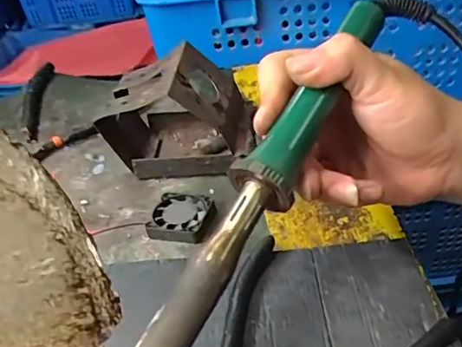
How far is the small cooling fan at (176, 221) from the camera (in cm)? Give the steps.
Edges: (146, 223), (211, 223)
Actual span ≈ 4.7 cm
Span in the image = 211 - 146 = 65 px
Focal length ≈ 520 px
Distance = focal length · actual span / span in the image = 520 · 4.7 / 65 = 37.6 cm
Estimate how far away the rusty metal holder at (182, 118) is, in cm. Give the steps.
Edges: (108, 145), (232, 72)
Actual span ≈ 11.3 cm
Span in the image = √((232 - 108)² + (145 - 72)²) = 144 px
Distance = focal length · actual span / span in the image = 520 · 11.3 / 144 = 40.8 cm
